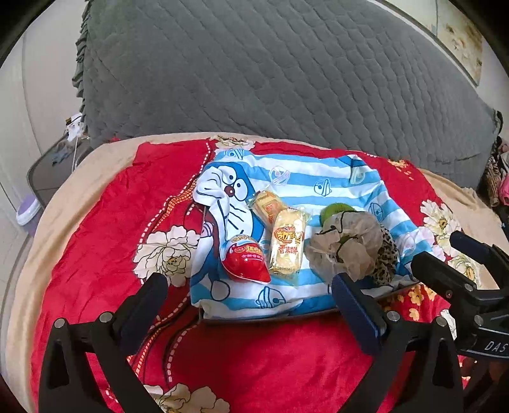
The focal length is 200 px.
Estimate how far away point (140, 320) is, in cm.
7.0
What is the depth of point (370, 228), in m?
0.215
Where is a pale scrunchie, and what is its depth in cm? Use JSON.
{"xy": [347, 242], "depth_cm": 20.2}
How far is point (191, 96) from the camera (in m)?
0.436
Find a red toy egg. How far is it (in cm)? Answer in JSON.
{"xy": [247, 262], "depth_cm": 20.2}
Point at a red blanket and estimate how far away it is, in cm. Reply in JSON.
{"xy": [254, 359], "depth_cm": 16.9}
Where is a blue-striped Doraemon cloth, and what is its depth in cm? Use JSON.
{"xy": [318, 180], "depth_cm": 33.6}
